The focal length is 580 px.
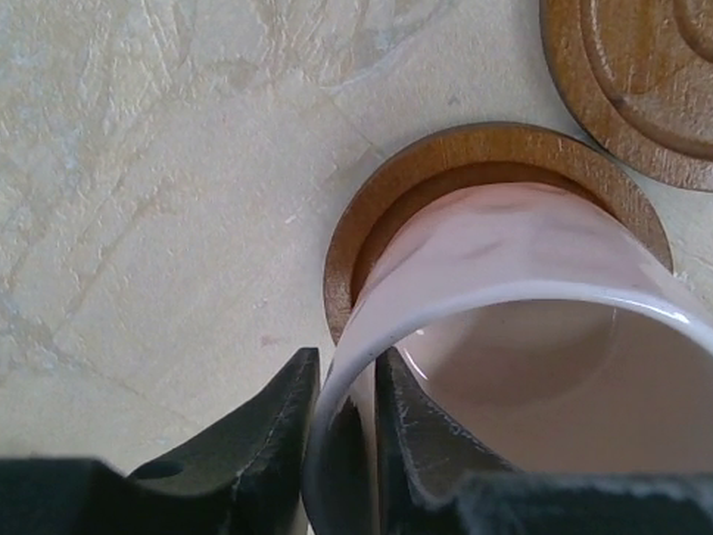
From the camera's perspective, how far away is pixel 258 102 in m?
0.18

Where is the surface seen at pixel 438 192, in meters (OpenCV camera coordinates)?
(0.025, -0.023, 0.173)

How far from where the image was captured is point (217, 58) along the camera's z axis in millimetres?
179

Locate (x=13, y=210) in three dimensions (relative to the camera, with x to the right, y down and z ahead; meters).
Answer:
(-0.123, -0.021, 0.210)

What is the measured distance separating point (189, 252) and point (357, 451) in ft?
0.36

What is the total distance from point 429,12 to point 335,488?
0.13 metres

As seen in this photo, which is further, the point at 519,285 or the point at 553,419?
the point at 553,419

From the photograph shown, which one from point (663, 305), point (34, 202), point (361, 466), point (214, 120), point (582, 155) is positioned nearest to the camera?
point (663, 305)

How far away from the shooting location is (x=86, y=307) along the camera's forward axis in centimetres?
22.0

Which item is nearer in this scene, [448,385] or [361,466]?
[361,466]

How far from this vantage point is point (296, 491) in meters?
0.11

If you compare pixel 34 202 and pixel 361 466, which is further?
pixel 34 202

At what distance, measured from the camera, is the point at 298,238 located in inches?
7.72

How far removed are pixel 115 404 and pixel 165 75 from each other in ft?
0.43

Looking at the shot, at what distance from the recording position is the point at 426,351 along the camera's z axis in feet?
0.63

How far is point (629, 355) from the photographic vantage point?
0.16 metres

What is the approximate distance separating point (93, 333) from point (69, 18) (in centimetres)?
11.3

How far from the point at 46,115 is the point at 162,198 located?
0.05m

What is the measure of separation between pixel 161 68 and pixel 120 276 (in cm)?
7.7

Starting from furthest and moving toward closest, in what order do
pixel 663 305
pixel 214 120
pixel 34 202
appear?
pixel 34 202 > pixel 214 120 > pixel 663 305

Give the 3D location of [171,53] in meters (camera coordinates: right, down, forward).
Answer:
(-0.058, -0.067, 0.181)

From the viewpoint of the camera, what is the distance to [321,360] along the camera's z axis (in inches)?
8.35

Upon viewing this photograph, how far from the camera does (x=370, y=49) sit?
17.1cm
